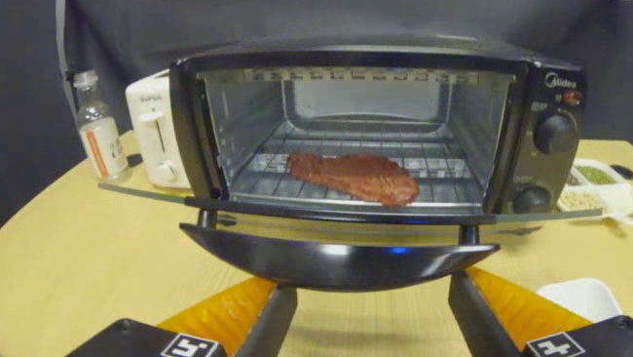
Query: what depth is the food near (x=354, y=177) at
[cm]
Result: The depth is 28.6 centimeters.
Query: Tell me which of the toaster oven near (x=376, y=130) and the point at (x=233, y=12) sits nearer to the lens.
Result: The toaster oven near (x=376, y=130) is closest.
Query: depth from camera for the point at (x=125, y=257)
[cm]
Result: Somewhere near 30.0 centimeters.
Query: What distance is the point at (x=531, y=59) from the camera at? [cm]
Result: 17.2 centimeters or so.
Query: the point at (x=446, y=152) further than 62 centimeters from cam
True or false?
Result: False.
